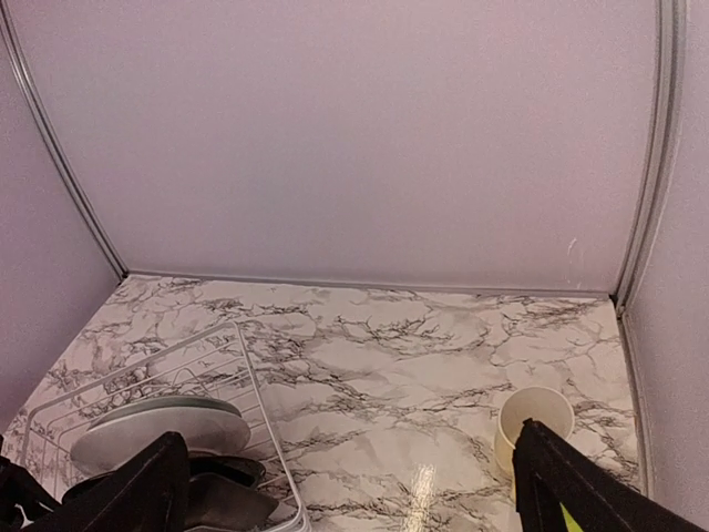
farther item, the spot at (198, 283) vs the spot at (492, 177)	The spot at (198, 283)
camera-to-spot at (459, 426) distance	0.441 metres
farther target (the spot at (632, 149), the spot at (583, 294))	The spot at (583, 294)
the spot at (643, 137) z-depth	0.388 metres
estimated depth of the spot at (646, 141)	0.389 metres
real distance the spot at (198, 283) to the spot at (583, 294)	0.777 metres
